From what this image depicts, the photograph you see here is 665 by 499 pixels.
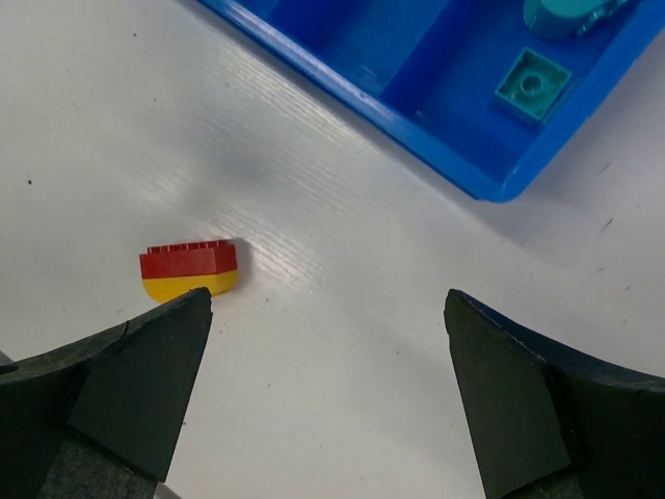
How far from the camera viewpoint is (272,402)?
1.060 ft

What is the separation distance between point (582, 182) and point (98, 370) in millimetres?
282

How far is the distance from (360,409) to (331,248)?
0.12 meters

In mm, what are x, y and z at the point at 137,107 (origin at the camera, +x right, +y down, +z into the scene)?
(-165, -114, 330)

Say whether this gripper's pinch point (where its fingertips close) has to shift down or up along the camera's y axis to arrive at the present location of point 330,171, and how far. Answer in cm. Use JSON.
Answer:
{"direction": "up", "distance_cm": 7.4}

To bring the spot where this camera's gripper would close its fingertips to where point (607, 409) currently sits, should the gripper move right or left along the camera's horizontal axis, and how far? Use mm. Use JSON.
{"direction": "right", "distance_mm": 43}

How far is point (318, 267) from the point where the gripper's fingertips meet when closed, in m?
0.16

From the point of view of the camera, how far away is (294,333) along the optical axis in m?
0.31

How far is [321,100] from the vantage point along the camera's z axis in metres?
0.30

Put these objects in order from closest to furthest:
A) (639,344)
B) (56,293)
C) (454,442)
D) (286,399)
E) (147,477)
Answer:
(147,477) < (639,344) < (454,442) < (286,399) < (56,293)

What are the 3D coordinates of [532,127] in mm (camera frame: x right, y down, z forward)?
(122, -76, 257)

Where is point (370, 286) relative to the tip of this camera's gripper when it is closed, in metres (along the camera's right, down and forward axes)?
(0.027, 0.010, 0.149)

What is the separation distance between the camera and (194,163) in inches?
12.68

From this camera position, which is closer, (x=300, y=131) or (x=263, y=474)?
(x=300, y=131)

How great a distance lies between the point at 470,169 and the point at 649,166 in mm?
143

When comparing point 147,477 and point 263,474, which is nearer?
point 147,477

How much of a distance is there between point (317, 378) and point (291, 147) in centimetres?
17.7

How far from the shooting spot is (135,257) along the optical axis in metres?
0.34

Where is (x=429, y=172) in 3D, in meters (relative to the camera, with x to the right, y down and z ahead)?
(0.062, -0.052, 0.283)

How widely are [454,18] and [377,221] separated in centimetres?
13.5

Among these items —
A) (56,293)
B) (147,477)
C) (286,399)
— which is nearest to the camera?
(147,477)

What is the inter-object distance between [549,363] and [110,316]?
36.4cm

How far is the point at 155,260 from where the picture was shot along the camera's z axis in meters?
0.30

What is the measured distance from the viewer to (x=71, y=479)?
3.00 inches

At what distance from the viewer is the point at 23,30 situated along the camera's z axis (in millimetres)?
348

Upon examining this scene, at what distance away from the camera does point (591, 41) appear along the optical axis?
0.25 meters
